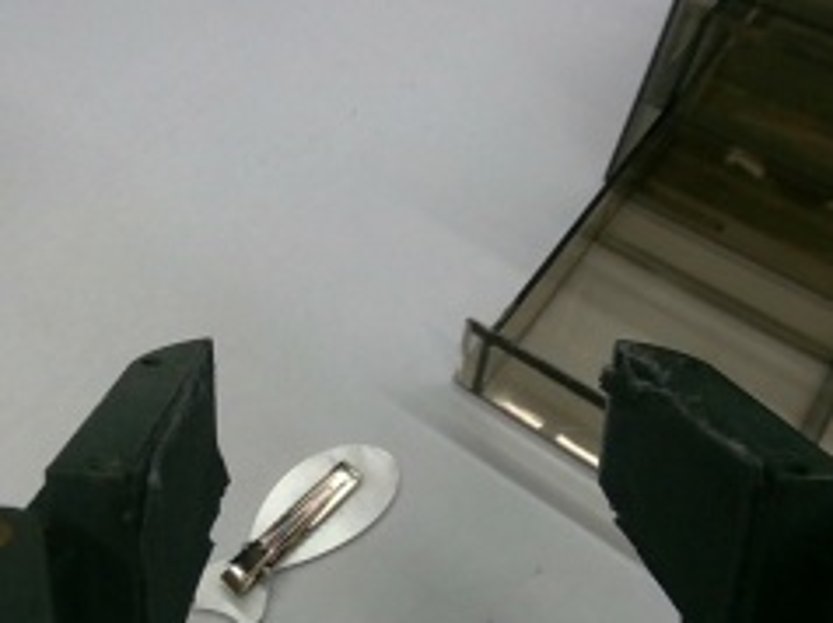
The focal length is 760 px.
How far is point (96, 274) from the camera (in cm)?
22.3
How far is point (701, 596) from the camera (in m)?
0.075
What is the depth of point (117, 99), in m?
0.264
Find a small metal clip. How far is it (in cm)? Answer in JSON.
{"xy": [285, 533], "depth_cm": 18.0}
